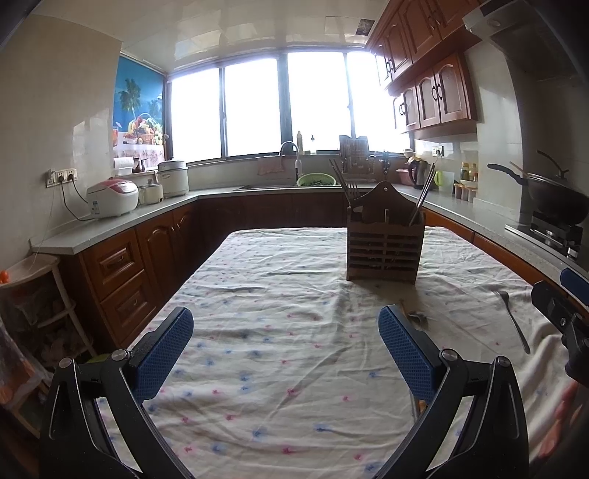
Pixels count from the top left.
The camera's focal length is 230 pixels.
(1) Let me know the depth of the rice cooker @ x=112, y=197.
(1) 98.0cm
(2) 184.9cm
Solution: 1
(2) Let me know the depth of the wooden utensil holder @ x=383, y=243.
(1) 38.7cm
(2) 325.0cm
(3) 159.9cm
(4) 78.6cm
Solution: 1
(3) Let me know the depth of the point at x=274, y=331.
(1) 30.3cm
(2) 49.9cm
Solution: 1
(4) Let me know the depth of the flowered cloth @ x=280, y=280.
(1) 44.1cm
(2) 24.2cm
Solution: 1
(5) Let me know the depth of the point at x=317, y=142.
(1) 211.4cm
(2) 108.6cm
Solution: 1
